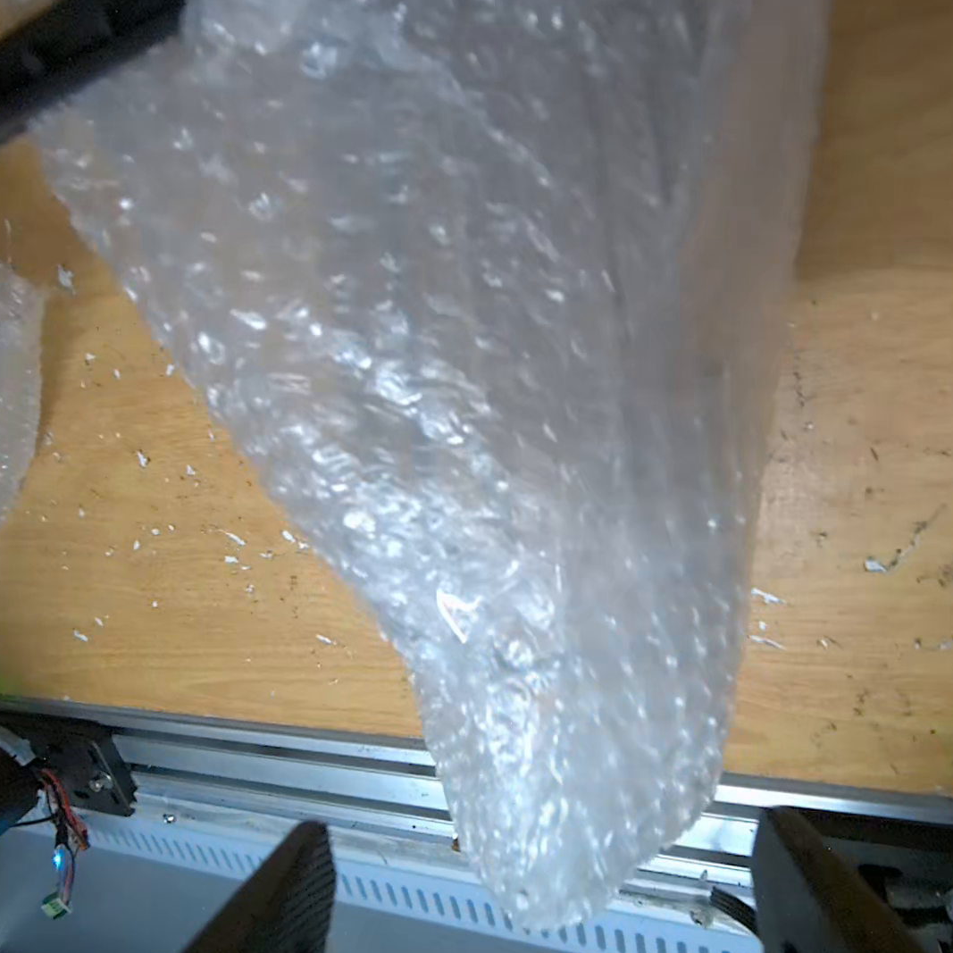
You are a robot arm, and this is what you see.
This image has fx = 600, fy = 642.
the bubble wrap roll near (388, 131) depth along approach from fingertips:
48 millimetres
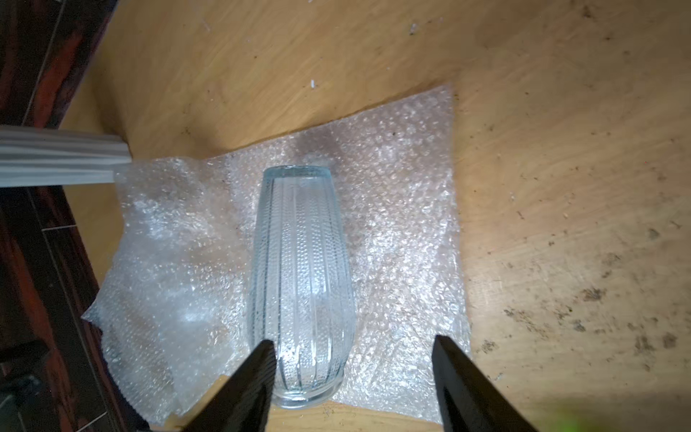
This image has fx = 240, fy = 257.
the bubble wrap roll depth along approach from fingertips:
180 millimetres
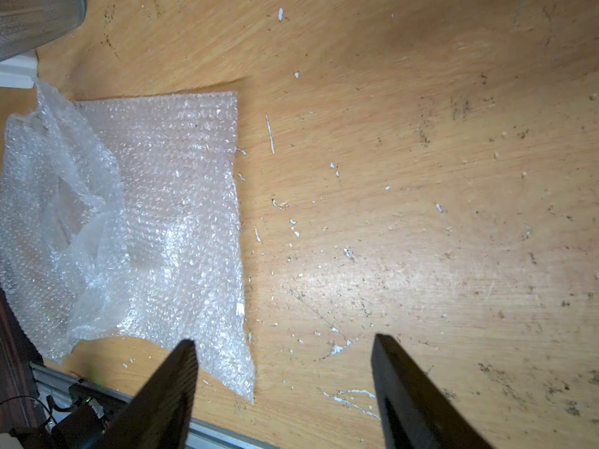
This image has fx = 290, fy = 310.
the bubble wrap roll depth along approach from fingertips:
228 millimetres
